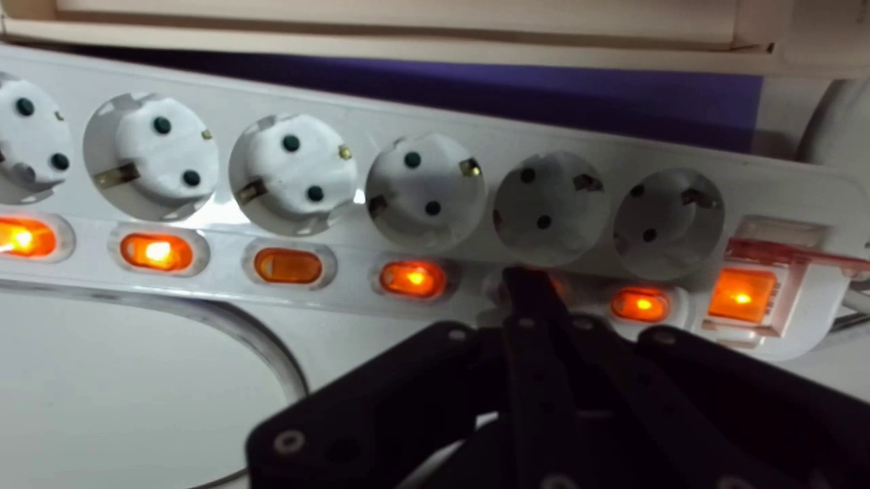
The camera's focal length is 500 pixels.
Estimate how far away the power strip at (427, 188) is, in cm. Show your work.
Physical span: about 7.5 cm
Edge pixels: (409, 317), (439, 110)
Span in the image = sqrt((439 - 409)^2 + (317 - 110)^2) = 209 px
Distance = focal length * physical span / span in the image = 500 * 7.5 / 209 = 17.9 cm
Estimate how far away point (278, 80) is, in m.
0.18
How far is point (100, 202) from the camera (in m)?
0.16
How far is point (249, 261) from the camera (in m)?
0.17
